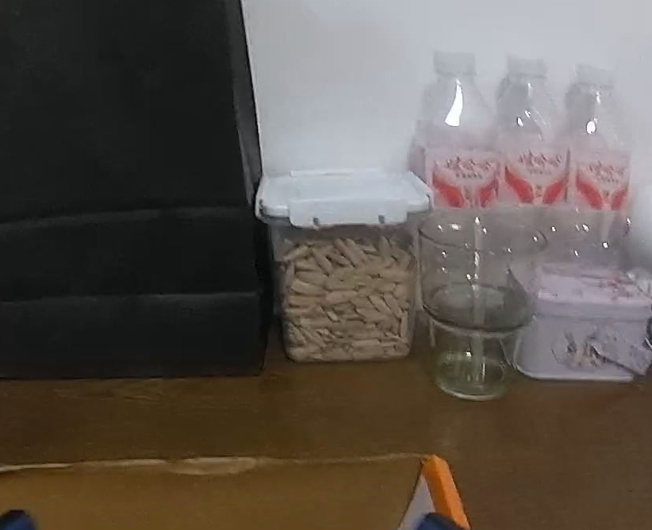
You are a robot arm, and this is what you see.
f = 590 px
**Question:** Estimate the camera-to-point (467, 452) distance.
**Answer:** From where the picture was taken, point (467, 452) is about 335 mm away.

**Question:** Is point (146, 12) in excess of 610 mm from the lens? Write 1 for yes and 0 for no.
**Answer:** 0

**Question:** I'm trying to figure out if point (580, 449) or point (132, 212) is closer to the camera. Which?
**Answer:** From the camera's viewpoint, the closer of point (580, 449) and point (132, 212) is point (580, 449).

